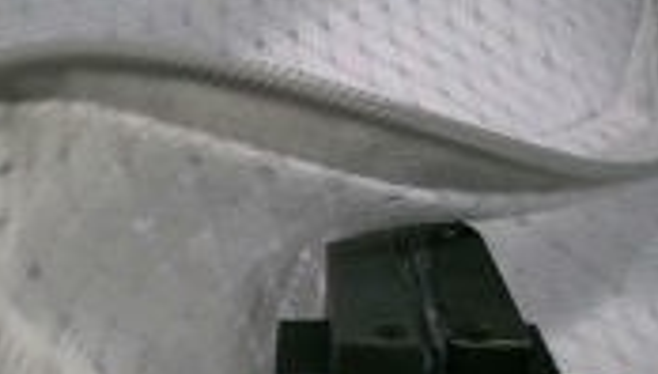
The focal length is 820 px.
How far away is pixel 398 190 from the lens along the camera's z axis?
0.115 metres

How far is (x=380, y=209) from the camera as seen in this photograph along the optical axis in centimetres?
11.1

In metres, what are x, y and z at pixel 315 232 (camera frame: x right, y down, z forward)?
(-0.002, 0.006, 0.106)

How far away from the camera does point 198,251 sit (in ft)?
0.340

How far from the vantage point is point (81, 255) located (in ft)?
0.338

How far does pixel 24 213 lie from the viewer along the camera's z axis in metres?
0.104

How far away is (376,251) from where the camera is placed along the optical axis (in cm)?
10.0

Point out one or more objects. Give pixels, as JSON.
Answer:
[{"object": "zipper tape", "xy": [417, 145]}]

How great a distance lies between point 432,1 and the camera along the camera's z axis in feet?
0.545

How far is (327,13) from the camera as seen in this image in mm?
151

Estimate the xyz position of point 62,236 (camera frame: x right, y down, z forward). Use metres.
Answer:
(-0.034, 0.006, 0.104)
